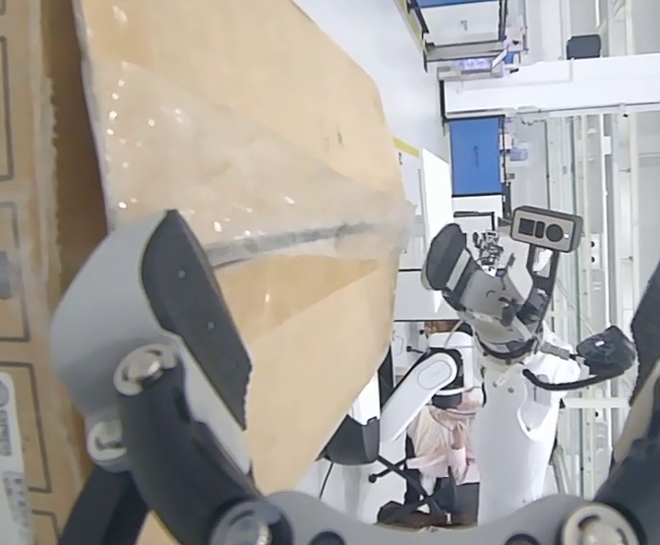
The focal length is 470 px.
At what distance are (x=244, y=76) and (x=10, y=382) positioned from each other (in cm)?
12.0

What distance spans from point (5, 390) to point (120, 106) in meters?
0.072

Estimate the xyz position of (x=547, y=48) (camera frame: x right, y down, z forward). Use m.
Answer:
(2.636, -2.758, 5.173)

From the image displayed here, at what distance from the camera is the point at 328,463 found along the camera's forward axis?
2.451 metres

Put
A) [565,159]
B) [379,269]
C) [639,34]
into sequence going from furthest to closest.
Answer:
[565,159]
[639,34]
[379,269]

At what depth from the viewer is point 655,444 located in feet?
0.220

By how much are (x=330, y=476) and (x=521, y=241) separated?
7.846ft

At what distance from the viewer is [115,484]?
0.090 metres

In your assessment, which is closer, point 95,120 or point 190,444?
point 190,444

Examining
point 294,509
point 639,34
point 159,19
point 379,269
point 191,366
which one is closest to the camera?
point 294,509

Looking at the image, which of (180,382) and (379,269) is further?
(379,269)

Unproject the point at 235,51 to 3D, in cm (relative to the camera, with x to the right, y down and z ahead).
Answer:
(-3.5, -8.2, 17.5)

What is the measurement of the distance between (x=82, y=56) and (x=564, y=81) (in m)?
5.958

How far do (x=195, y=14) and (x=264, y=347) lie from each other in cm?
12.1

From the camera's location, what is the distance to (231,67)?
0.171 m

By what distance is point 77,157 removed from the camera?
11.8 centimetres

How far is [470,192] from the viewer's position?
6.137 meters

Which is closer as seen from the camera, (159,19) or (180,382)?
(180,382)

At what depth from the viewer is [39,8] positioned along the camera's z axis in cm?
11.0

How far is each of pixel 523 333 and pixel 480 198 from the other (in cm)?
599.5

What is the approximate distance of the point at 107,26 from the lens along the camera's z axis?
4.63 inches

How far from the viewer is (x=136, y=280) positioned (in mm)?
95

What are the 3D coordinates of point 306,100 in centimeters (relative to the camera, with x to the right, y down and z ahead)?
(-1.2, -8.6, 23.5)
